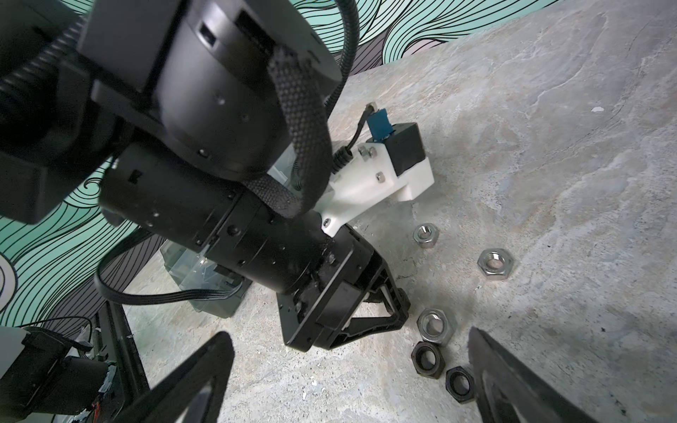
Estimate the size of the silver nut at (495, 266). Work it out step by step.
Actual size ≈ 2.3 cm
Endpoints: (495, 248), (495, 279)
Apparent size = 279 − 248 = 31 px
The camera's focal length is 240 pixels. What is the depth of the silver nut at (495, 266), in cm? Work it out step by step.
Depth = focal length × actual size / apparent size = 240 × 2.3 / 31 = 17.8 cm
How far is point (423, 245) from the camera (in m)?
0.23
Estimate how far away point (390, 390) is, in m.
0.18
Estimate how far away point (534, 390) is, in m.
0.06
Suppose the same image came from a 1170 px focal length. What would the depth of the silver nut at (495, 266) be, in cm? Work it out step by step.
Depth = focal length × actual size / apparent size = 1170 × 2.3 / 31 = 86.8 cm
